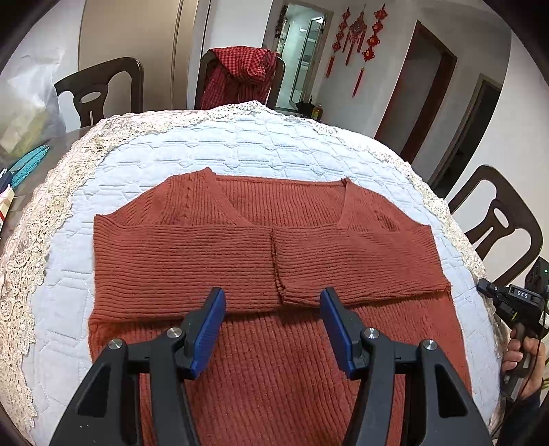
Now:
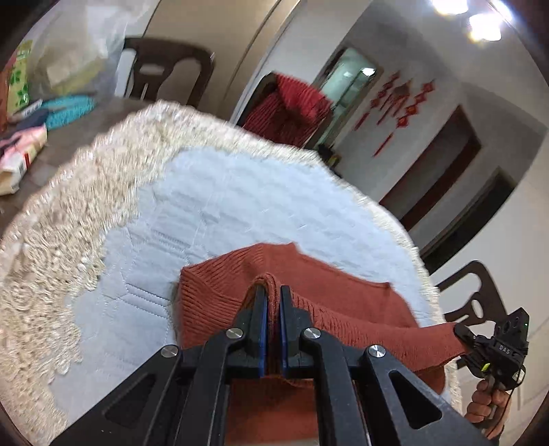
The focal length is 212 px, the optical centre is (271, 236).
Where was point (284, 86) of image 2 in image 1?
[224, 57]
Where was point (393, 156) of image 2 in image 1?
[371, 91]
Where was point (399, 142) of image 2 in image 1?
[373, 75]
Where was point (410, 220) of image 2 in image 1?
[412, 149]
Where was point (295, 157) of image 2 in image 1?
[235, 111]
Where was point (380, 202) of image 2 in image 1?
[375, 140]
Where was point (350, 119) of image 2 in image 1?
[318, 69]
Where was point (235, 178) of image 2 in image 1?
[162, 151]
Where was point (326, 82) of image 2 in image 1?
[285, 44]
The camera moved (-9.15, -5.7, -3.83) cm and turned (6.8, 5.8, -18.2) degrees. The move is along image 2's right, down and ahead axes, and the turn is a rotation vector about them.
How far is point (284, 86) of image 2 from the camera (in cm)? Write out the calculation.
Same point in image 1: (224, 57)
Lens distortion: too large to triangulate
Estimated depth ≈ 76.2 cm
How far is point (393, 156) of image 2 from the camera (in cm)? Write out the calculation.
Same point in image 1: (371, 91)
Lens distortion: too large to triangulate
Estimated depth ≈ 200.7 cm
